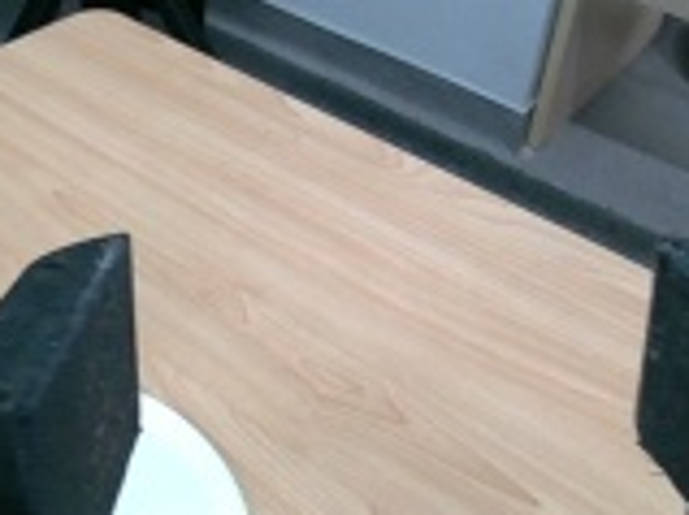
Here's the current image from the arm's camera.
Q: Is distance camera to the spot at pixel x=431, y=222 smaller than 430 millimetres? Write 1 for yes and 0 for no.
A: 0
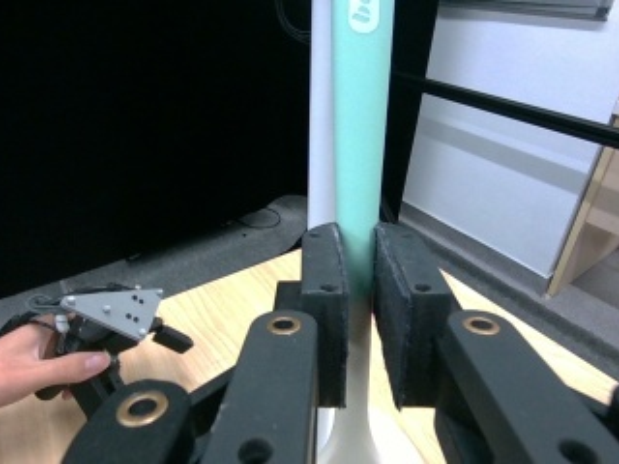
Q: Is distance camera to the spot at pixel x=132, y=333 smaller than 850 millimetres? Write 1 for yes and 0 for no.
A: 1
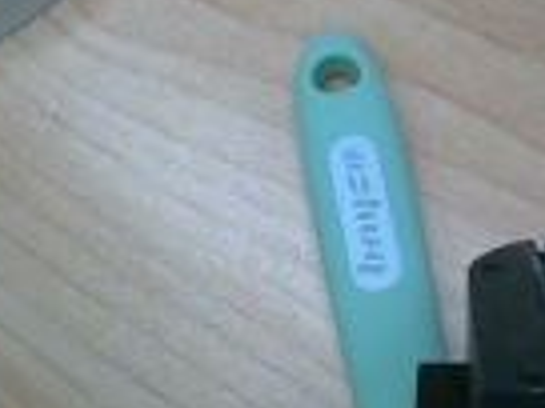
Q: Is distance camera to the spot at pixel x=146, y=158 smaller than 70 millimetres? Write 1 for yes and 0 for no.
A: 0
